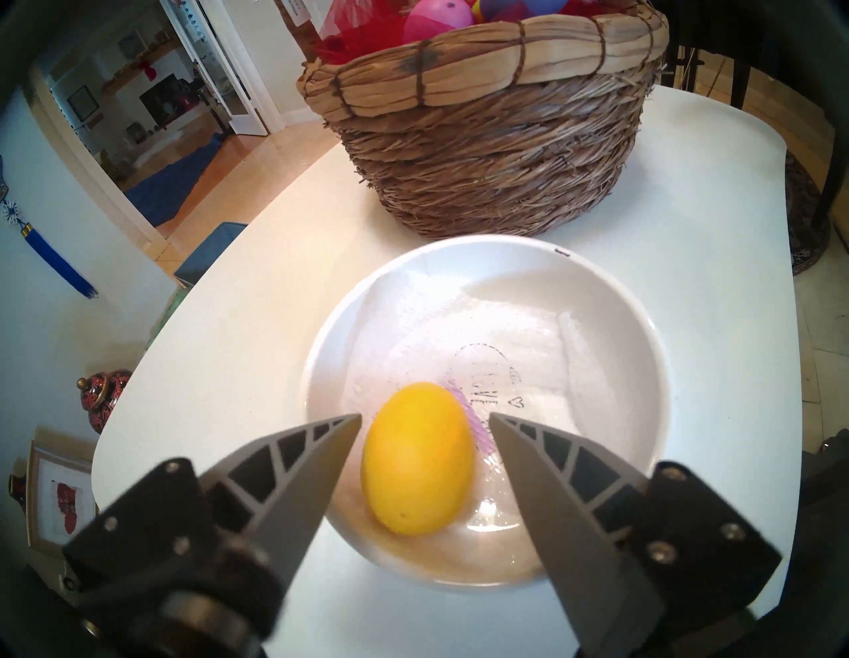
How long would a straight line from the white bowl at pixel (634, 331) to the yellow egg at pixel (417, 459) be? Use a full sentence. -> The real-world distance between the white bowl at pixel (634, 331) and the yellow egg at pixel (417, 459) is approximately 91 mm.
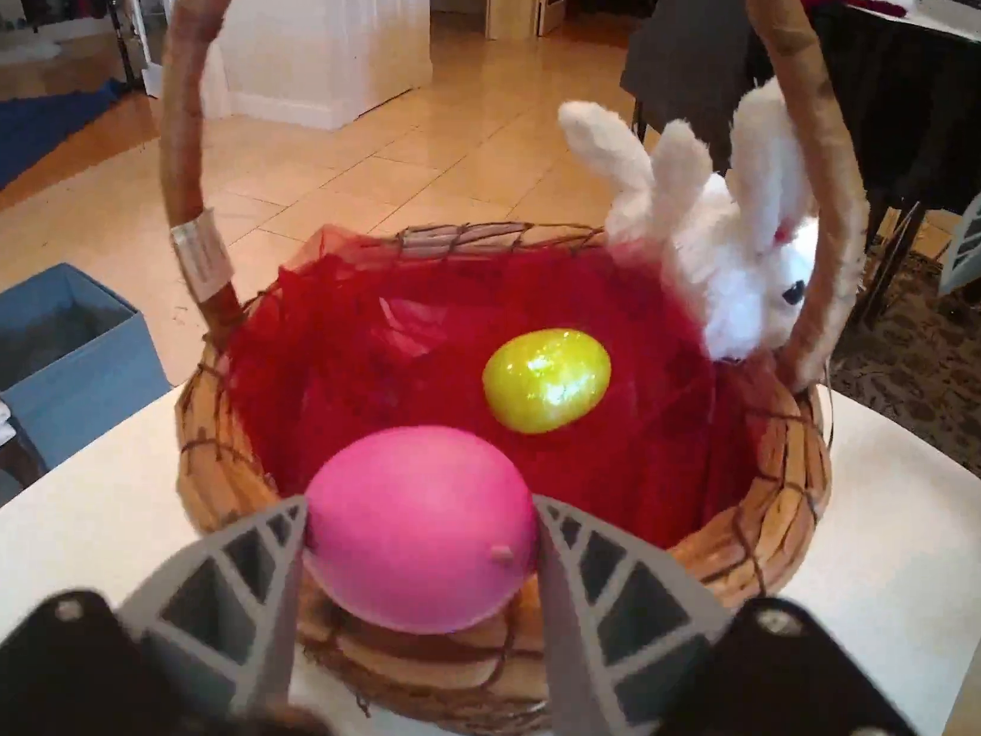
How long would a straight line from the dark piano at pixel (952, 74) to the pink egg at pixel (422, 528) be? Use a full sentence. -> The real-world distance between the dark piano at pixel (952, 74) and the pink egg at pixel (422, 528) is approximately 1063 mm.
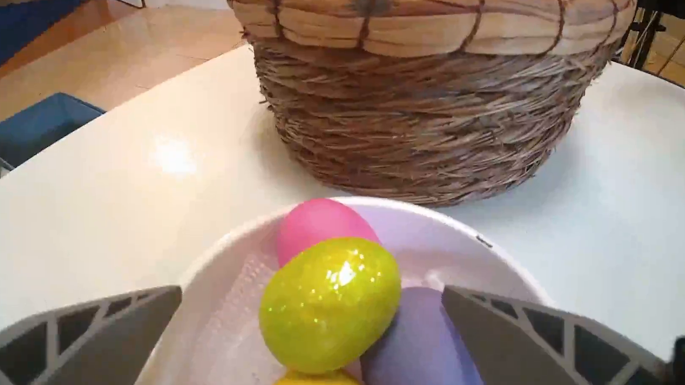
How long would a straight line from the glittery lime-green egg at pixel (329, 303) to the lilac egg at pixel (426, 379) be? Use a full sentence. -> The real-world distance between the glittery lime-green egg at pixel (329, 303) and the lilac egg at pixel (426, 379) is approximately 37 mm.
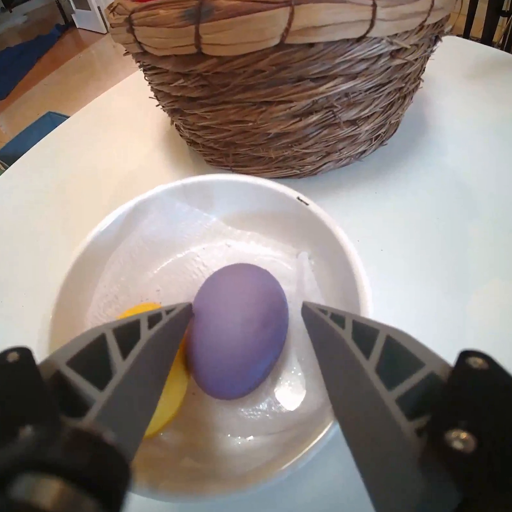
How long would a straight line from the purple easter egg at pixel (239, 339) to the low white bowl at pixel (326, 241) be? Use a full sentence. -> The real-world distance between the purple easter egg at pixel (239, 339) and the low white bowl at pixel (326, 241) is approximately 60 mm.
